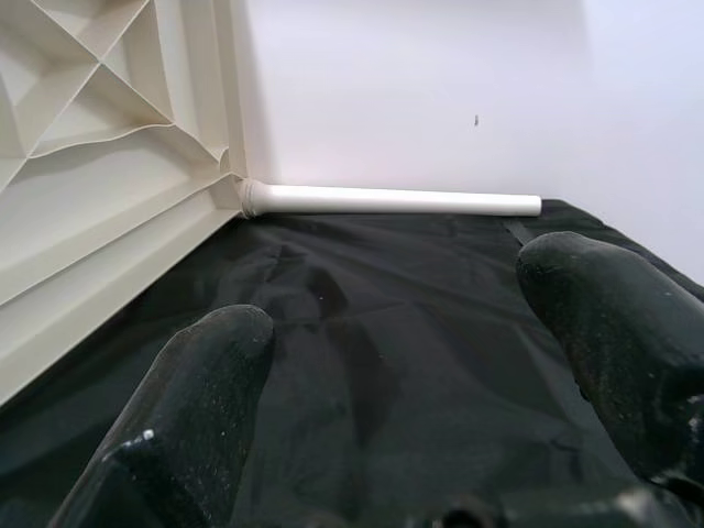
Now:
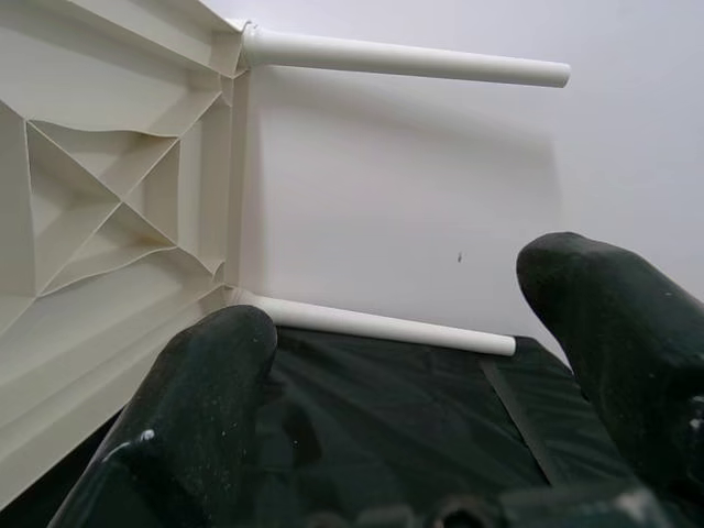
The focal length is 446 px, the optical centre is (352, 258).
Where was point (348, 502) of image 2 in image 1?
[377, 338]
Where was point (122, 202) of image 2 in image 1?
[100, 64]
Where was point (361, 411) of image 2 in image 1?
[386, 273]
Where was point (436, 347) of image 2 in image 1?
[458, 214]
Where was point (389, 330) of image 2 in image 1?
[409, 202]
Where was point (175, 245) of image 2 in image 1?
[171, 123]
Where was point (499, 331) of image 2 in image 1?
[525, 192]
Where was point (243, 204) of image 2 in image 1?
[239, 86]
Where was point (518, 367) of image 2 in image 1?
[546, 224]
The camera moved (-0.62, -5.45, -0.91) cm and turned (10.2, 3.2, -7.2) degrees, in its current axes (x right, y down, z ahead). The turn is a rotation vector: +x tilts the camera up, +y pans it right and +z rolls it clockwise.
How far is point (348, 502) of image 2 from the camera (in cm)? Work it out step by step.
Match in image 1: (377, 338)
Lens distortion: small
Without the rotation = (377, 338) rotated by (-10.2, -3.2, 7.2) degrees = (337, 424)
Shift in y = 424 − 502 = -78 px
Pixels from centre = 424 − 258 = 166 px
Depth = (focal length × move down − pixels from centre × move ahead) ÷ shift = (446 × (-5.45) − 166 × (-0.91)) ÷ (-78) = (-2430.7 − (-151.06)) ÷ (-78) = -2279.64 ÷ (-78) = 29.2 cm
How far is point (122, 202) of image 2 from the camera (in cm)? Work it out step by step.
Match in image 1: (100, 64)
Lens distortion: small
Without the rotation = (100, 64) rotated by (-10.2, -3.2, 7.2) degrees = (105, 118)
Shift in y = 118 − 202 = -84 px
Pixels from centre = 118 − 258 = -140 px
Depth = (focal length × move down − pixels from centre × move ahead) ÷ shift = (446 × (-5.45) − (-140) × (-0.91)) ÷ (-84) = (-2430.7 − 127.4) ÷ (-84) = -2558.1 ÷ (-84) = 30.5 cm
